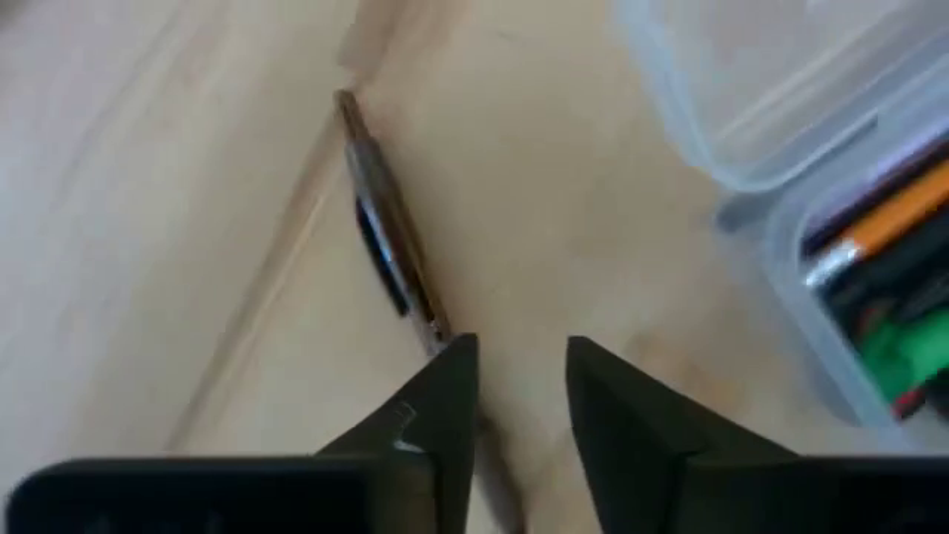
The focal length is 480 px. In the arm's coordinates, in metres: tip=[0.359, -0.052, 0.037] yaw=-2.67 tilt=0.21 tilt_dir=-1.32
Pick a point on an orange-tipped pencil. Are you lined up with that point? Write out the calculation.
Orange-tipped pencil: at (887, 223)
Where the gripper would land: (508, 320)
Offset right in the picture ≈ 0.105 m
Offset up in the picture ≈ 0.030 m
Picture right, in the arm's axes = (cos(yaw), sin(yaw)) = (cos(-2.67), sin(-2.67)) = (-0.891, -0.454)
Picture up, in the arm's axes = (-sin(yaw), cos(yaw)) = (0.454, -0.891)
Move = offset right × picture right + offset up × picture up = 0.105 × (-0.891, -0.454) + 0.030 × (0.454, -0.891) = (-0.080, -0.074) m
New position = tip + move = (0.359, -0.052) + (-0.080, -0.074) = (0.279, -0.126) m
Length of the move = √((-0.080)² + (-0.074)²) = 0.109 m
Lined up (within 0.02 m)? 0.109 ≥ 0.02, so no
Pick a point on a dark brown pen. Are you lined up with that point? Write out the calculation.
Dark brown pen: at (389, 223)
Where the gripper would land: (508, 320)
Offset right in the picture ≈ -0.033 m
Offset up in the picture ≈ 0.029 m
Picture right, in the arm's axes = (cos(yaw), sin(yaw)) = (cos(-2.67), sin(-2.67)) = (-0.891, -0.454)
Picture up, in the arm's axes = (-sin(yaw), cos(yaw)) = (0.454, -0.891)
Move = offset right × picture right + offset up × picture up = -0.033 × (-0.891, -0.454) + 0.029 × (0.454, -0.891) = (0.043, -0.011) m
New position = tip + move = (0.359, -0.052) + (0.043, -0.011) = (0.402, -0.063) m
Length of the move = √(0.043² + (-0.011)²) = 0.044 m
Lined up (within 0.02 m)? 0.044 ≥ 0.02, so no
